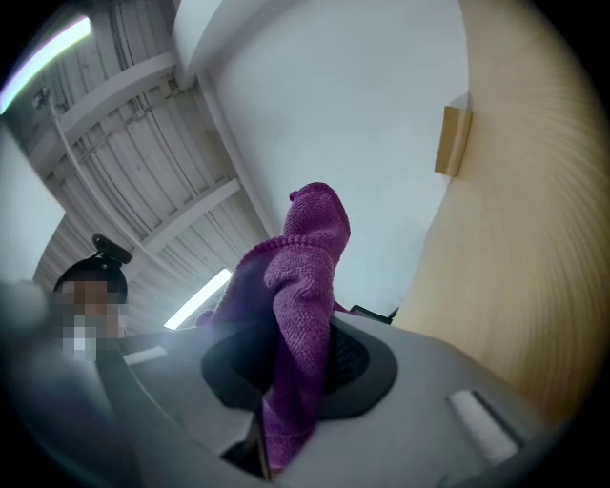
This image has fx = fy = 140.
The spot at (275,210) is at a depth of 66.2 in.
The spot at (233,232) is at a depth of 81.3 in.
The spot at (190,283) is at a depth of 70.5 in.
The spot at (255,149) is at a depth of 44.5 in.
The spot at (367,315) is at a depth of 39.9 in.
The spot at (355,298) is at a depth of 76.1 in.
